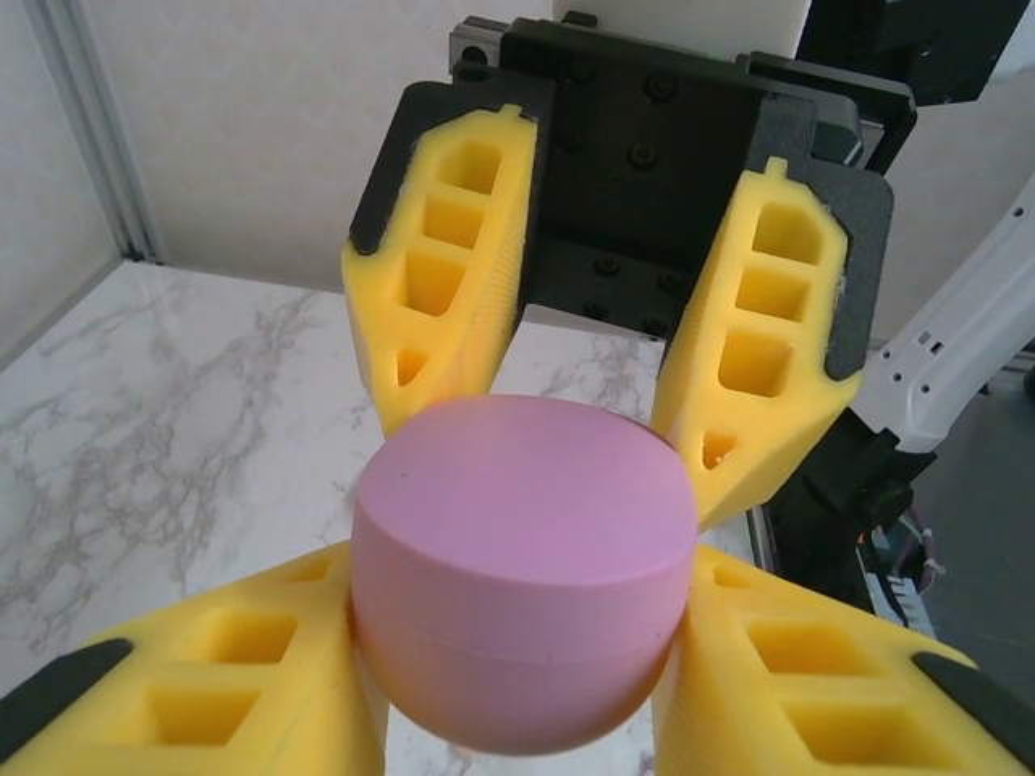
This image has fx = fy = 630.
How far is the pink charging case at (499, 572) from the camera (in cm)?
6.6
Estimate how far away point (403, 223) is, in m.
0.105
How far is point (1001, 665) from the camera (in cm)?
48.2
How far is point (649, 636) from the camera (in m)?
0.062
